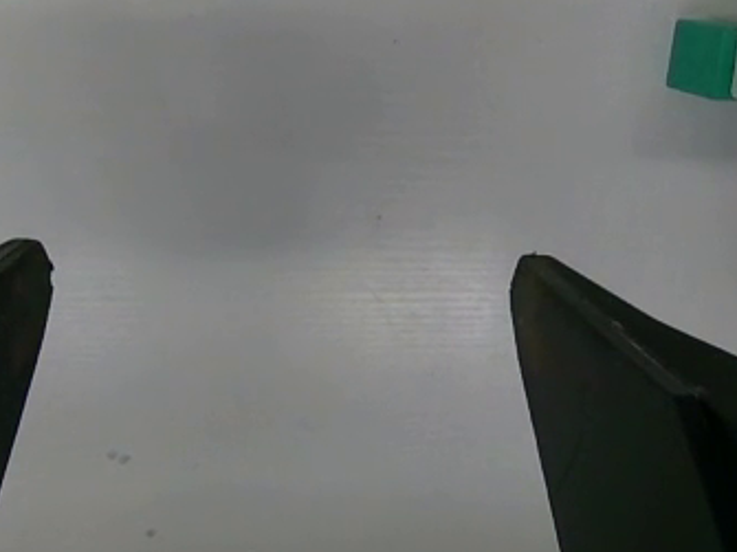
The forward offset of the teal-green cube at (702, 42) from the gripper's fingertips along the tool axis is 18.3 centimetres.
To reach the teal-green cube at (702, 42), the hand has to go right.
